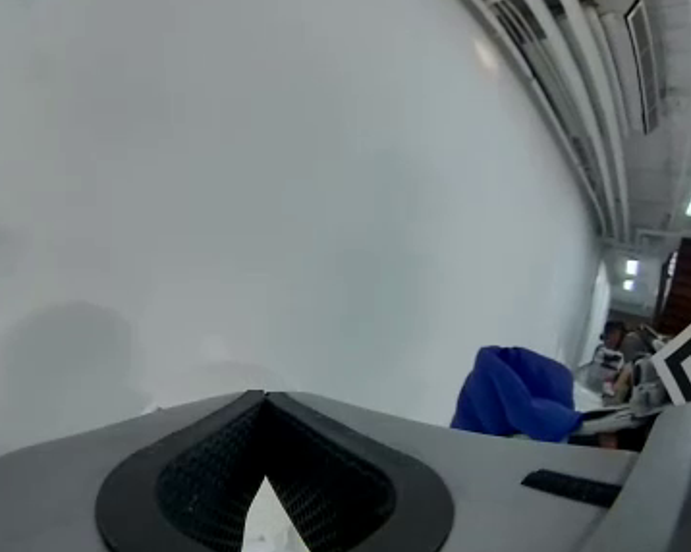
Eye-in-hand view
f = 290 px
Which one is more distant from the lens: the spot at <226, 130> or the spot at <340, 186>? spot at <340, 186>
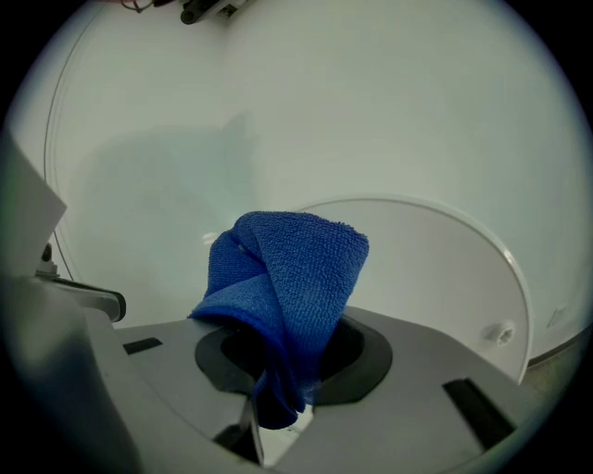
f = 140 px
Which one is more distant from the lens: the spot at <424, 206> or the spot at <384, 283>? spot at <384, 283>
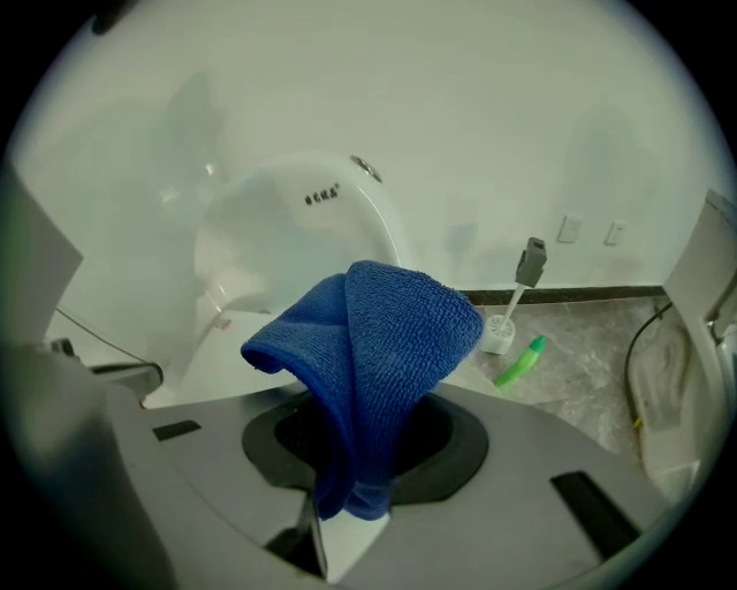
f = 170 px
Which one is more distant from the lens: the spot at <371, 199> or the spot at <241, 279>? spot at <241, 279>
